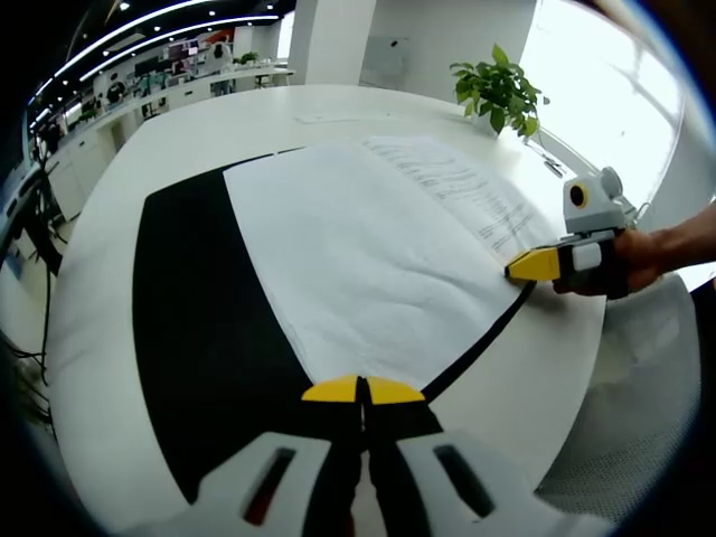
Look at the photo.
Question: distance from camera to the potted plant at pixel [498, 94] in centimetres?
Answer: 54.8

Question: Estimate how far from the lens point [236, 354] is. [centimetres]
Answer: 11.8

Question: Is point [478, 273] more than 9 cm from where the picture was taken? Return a boolean.
Answer: true

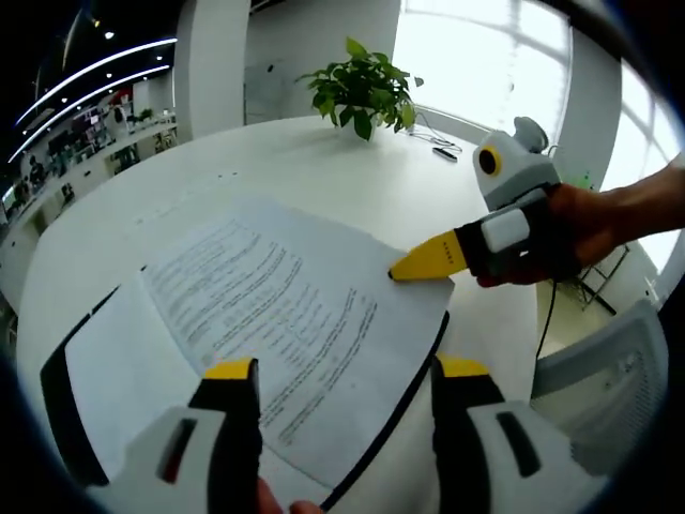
Question: distance from camera to point [512, 124] in centimetres?
Answer: 138.9

Question: Estimate how far from the lens the printed page at pixel [278, 311] is. [centimetres]
Answer: 18.7

Question: Is point [313, 94] more than 100 cm from where the picture was taken? Return a boolean.
Answer: true

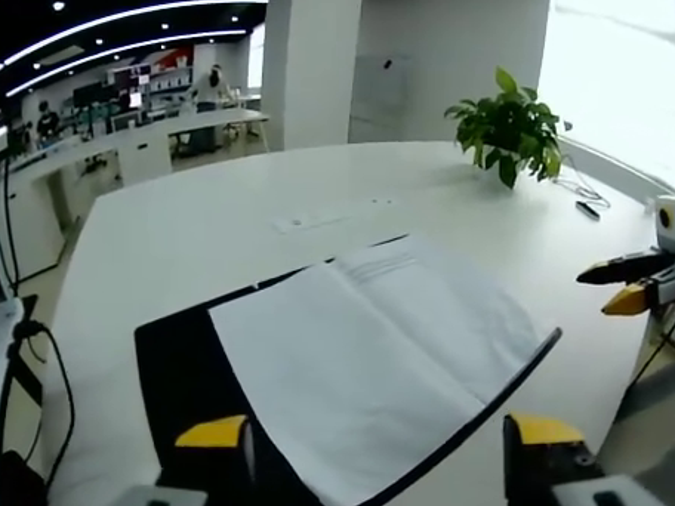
Question: distance from camera to the potted plant at pixel [508, 130] in centimetres?
Answer: 77.5

Question: Estimate how far from the lens the folder at pixel [347, 369] is. [centimetres]
Answer: 30.5

Question: Is point [216, 113] more than 110 cm from where the picture was taken? Return a boolean.
Answer: true

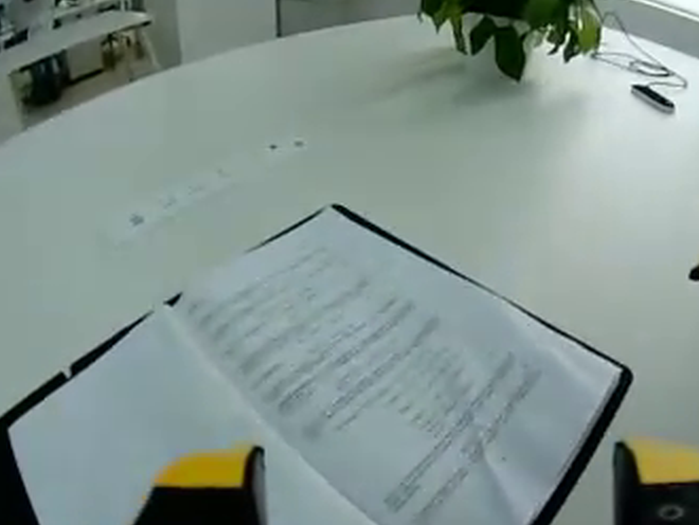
Question: distance from camera to point [373, 96] in centimetres?
Answer: 69.7

Question: Estimate how far from the lens the folder at pixel [373, 394] is. [centimetres]
Answer: 27.5

Question: Is point [219, 227] more than 20 cm from where the picture was taken? Return a boolean.
Answer: true

